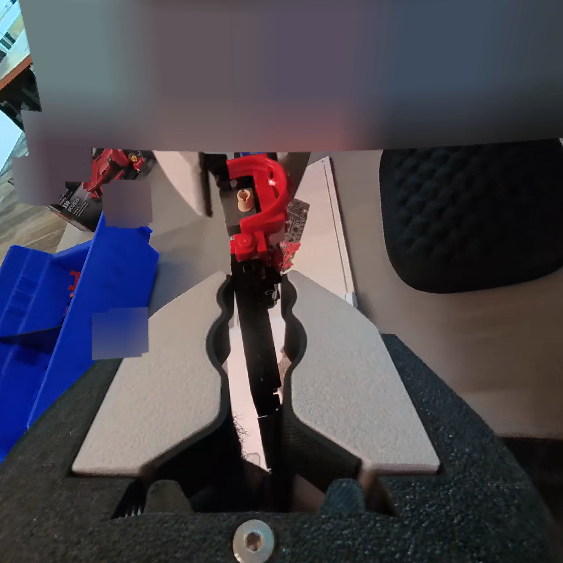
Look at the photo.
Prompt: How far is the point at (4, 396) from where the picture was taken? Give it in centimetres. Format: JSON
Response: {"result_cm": 42.4}

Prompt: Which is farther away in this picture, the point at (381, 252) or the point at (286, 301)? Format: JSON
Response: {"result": "point at (381, 252)"}

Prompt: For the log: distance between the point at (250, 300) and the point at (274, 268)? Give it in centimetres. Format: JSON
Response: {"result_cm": 1.8}

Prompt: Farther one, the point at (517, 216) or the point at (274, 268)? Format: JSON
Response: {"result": "point at (517, 216)"}

